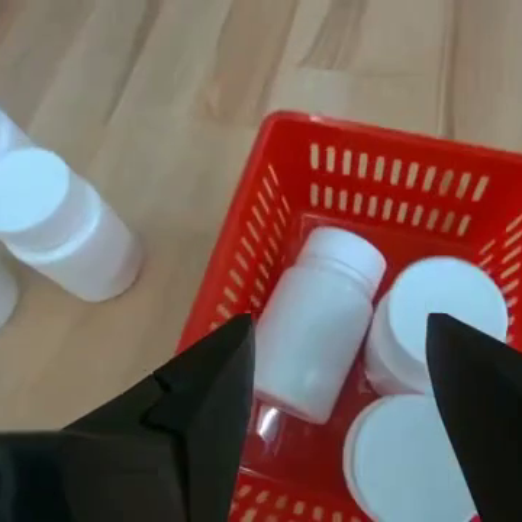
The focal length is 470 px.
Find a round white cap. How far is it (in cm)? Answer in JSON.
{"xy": [335, 245], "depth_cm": 18.6}
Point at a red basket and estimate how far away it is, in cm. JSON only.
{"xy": [435, 196], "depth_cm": 20.6}
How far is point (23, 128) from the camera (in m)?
0.269
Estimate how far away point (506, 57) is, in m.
0.275
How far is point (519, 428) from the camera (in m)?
0.071
